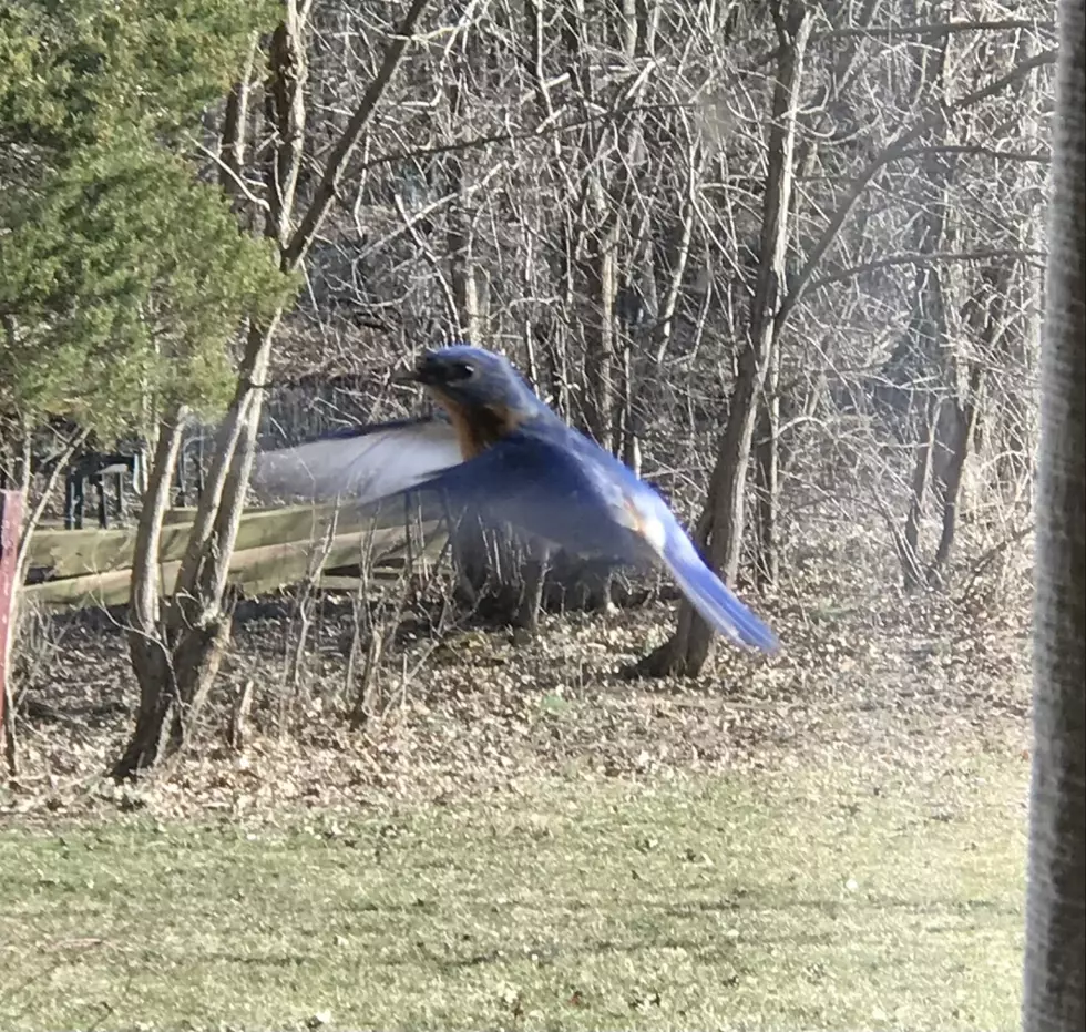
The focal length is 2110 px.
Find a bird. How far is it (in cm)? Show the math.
Pixel: (511, 476)
Opposite edges: (258, 453), (777, 640)
Size in pixels = sqrt((777 - 258)^2 + (640 - 453)^2) = 552 px
True size: about 20.0 cm
Depth = focal length * true size / size in pixels = 2110 * 20.0 / 552 = 76.4 cm
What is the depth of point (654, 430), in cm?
78.6
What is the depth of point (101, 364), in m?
0.760
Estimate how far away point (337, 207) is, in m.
0.785
